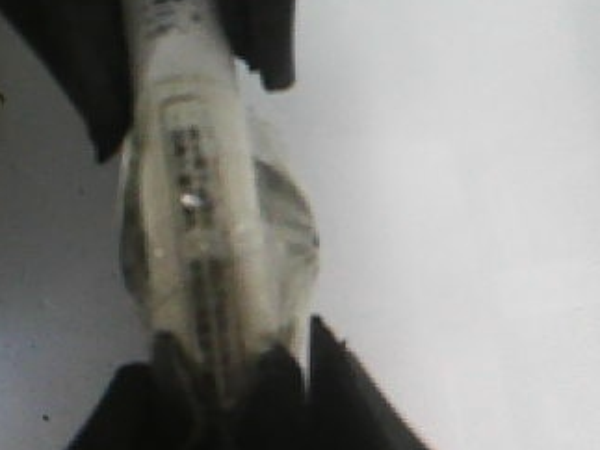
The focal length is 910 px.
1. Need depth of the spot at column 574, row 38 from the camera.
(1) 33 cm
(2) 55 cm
1
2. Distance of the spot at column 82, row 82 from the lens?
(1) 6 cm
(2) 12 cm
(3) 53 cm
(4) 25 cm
2
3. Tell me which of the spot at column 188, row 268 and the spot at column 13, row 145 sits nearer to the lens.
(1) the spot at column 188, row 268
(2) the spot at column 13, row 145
1
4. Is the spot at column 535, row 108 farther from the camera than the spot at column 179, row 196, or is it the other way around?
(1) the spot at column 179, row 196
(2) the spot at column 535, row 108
2
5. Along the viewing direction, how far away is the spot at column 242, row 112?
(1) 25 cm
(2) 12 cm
2
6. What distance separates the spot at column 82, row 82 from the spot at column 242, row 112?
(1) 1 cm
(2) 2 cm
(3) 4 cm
2
